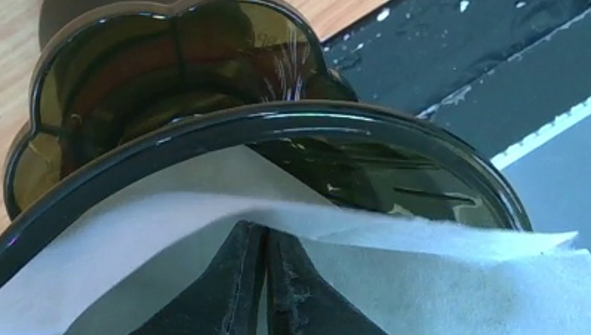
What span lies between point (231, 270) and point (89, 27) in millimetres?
61

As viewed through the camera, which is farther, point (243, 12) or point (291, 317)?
point (243, 12)

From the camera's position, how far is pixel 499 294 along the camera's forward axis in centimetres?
10.0

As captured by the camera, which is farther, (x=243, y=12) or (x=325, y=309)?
(x=243, y=12)

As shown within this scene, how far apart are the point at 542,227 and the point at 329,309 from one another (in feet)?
1.21

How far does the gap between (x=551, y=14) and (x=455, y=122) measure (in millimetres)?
76

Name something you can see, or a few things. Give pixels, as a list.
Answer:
- white paper coffee filter [470,282]

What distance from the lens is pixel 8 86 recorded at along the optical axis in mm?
279

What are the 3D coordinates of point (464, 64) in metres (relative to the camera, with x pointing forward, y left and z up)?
(0.343, -0.089, 0.055)

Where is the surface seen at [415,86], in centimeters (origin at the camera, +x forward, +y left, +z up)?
(34.0, -6.3, 4.3)

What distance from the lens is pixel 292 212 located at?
3.96 inches

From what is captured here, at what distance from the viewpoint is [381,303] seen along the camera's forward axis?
0.333 feet

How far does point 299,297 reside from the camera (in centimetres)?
9.5

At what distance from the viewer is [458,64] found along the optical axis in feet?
1.12

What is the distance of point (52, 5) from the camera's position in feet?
0.82

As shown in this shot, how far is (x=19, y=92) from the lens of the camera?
282 millimetres
